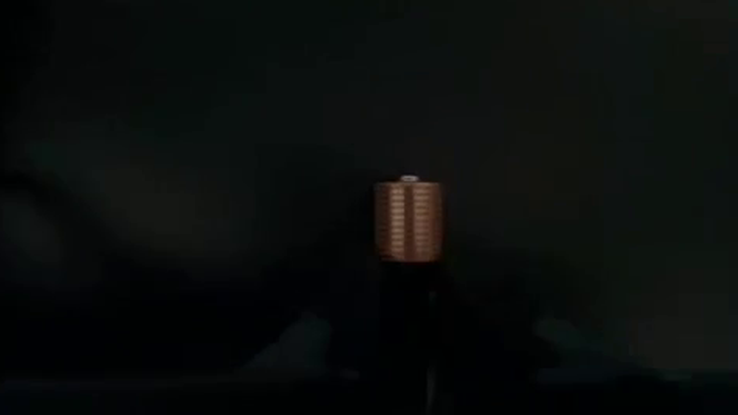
How wide should I open the fingers to get around the copper-ended battery? In millimetres, please.
Answer:
13 millimetres, roughly.
